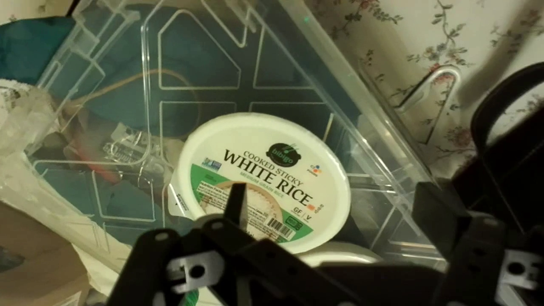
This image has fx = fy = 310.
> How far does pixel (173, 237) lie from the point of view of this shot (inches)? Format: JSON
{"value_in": 4.2}
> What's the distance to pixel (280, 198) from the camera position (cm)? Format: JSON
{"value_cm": 25.0}
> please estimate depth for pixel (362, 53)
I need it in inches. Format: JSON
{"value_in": 19.0}
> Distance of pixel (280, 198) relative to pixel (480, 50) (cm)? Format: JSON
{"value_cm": 39.0}
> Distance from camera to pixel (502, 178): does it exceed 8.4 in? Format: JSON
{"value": true}
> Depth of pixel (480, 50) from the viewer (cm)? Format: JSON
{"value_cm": 44.1}
